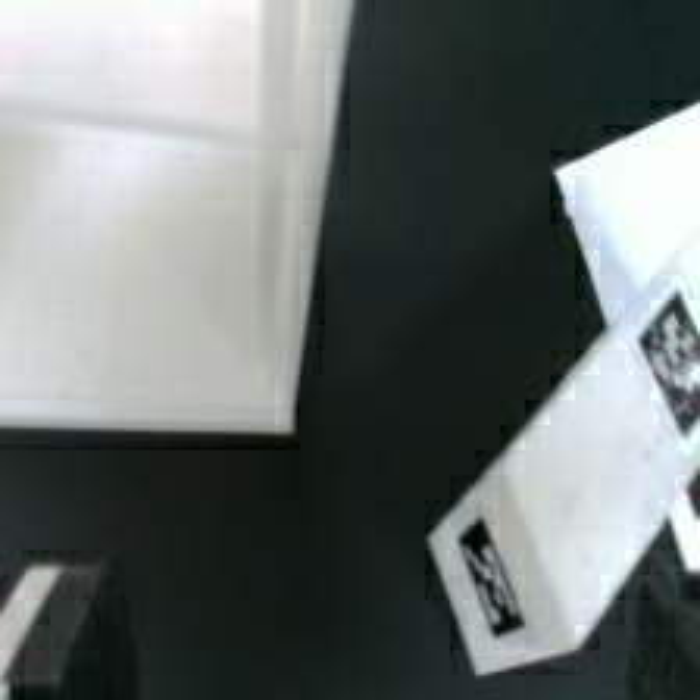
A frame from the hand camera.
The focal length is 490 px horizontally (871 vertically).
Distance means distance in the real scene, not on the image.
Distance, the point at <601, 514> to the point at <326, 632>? Best guess: 85 millimeters.
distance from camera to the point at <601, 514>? I'd estimate 125 millimeters.
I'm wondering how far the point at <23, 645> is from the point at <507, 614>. Straight line: 117 millimeters.
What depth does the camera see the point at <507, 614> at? Its depth is about 140 millimeters.
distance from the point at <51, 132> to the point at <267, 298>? They're about 85 millimeters apart.
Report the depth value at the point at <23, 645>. Roughly 64 millimeters.
